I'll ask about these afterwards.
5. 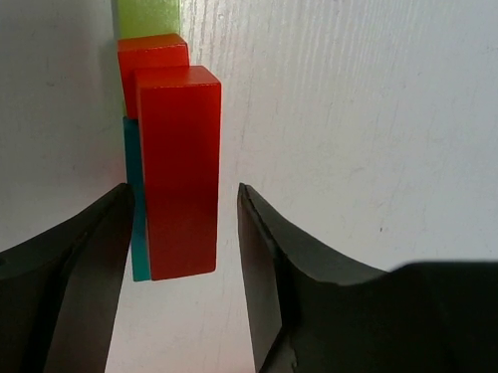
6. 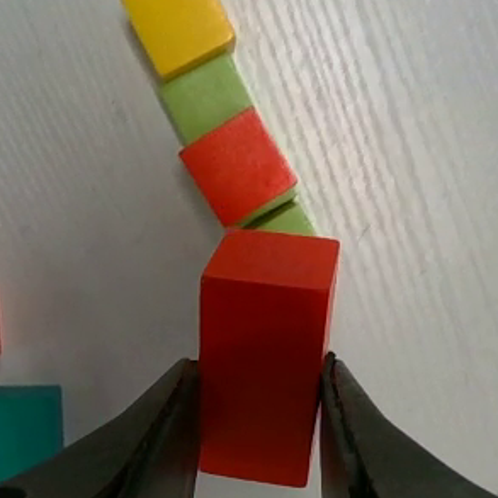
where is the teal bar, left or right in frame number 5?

Left

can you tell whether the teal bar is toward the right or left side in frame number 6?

Left

